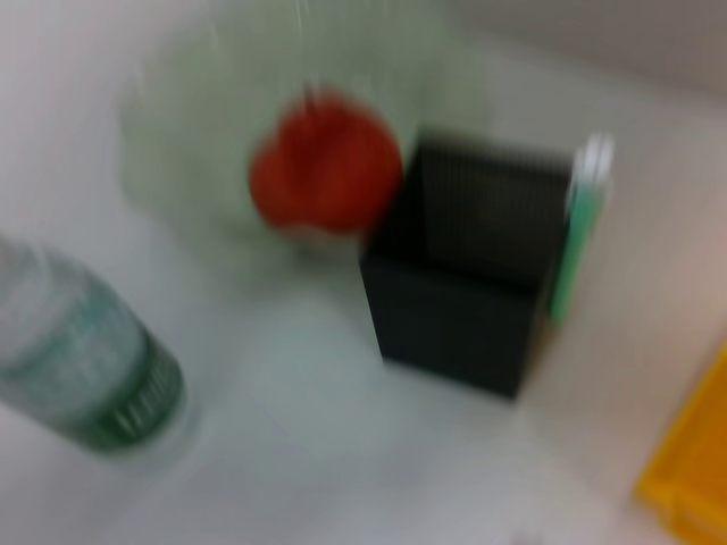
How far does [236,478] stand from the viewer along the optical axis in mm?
321

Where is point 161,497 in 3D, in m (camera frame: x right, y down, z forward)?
(-0.097, 0.103, 0.320)

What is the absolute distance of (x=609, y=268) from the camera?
357mm

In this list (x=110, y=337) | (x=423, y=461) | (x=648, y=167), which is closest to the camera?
(x=110, y=337)

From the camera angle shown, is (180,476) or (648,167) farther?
(648,167)

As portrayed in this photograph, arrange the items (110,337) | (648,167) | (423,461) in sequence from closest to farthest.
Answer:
(110,337) → (423,461) → (648,167)

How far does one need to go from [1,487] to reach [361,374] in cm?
18.0

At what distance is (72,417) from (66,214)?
17.8 cm

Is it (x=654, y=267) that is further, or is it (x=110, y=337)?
(x=654, y=267)

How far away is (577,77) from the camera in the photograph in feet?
1.412

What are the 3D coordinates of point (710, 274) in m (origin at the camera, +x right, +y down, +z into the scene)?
(0.171, 0.000, 0.349)

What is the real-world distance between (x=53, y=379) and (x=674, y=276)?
0.947ft

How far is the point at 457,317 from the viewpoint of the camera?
285 millimetres

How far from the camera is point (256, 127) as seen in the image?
17.05 inches

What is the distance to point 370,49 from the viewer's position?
45.2 centimetres

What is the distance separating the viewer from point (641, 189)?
0.381m

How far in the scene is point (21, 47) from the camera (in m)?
0.504

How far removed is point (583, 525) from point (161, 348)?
0.650 feet

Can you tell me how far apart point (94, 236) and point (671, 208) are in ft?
1.065

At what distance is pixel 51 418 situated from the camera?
277 millimetres

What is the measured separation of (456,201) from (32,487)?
0.242m

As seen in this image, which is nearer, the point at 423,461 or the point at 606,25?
the point at 423,461

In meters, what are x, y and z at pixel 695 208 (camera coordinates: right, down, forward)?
(0.173, -0.035, 0.370)
